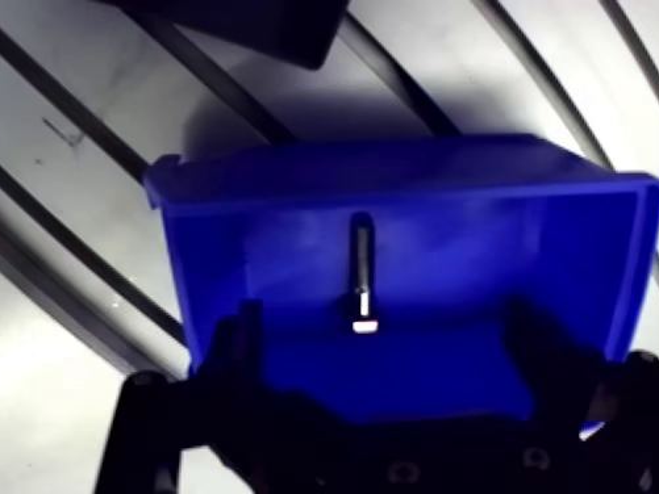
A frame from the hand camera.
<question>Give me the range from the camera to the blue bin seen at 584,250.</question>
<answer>179 millimetres</answer>
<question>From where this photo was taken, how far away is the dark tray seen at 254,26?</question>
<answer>172 millimetres</answer>
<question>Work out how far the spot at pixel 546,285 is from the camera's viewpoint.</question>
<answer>211 millimetres</answer>
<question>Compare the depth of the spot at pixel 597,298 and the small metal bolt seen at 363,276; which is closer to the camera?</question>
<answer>the spot at pixel 597,298</answer>
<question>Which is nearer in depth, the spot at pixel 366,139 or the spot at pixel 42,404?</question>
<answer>the spot at pixel 366,139</answer>
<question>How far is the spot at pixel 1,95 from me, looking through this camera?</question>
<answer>179 millimetres</answer>
